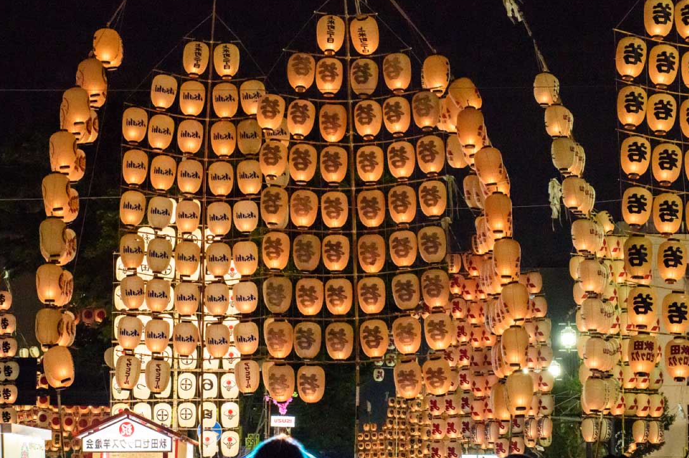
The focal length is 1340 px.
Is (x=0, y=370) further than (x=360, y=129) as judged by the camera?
Yes

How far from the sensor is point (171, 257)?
29.2 meters

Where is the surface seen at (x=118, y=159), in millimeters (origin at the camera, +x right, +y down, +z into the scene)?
(-6562, -2011, 38772)

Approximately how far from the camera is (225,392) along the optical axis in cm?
2988

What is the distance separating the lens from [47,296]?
83.9 feet

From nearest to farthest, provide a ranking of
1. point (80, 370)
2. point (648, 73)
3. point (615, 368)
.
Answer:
point (648, 73) < point (615, 368) < point (80, 370)

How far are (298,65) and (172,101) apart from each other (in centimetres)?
336

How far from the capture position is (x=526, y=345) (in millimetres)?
27942

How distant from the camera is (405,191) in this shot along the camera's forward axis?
26.5 m

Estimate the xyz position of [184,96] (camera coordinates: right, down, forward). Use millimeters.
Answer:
(-3371, -2791, 28111)

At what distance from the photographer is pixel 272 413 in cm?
4208

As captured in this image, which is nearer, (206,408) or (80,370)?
(206,408)

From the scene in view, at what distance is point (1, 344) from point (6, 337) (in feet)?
1.12

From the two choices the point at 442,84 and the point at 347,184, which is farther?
the point at 347,184

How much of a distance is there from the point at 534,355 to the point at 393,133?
6955 millimetres

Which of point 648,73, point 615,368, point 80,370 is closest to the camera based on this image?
point 648,73

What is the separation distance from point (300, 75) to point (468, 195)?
19.7ft

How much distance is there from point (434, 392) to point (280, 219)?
17.7 feet

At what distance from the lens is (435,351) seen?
1135 inches

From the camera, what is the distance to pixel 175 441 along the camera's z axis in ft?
74.7

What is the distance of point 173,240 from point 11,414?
664 cm

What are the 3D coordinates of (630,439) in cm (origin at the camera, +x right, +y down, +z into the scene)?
(987, 728, 4691)

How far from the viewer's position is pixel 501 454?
32.2m
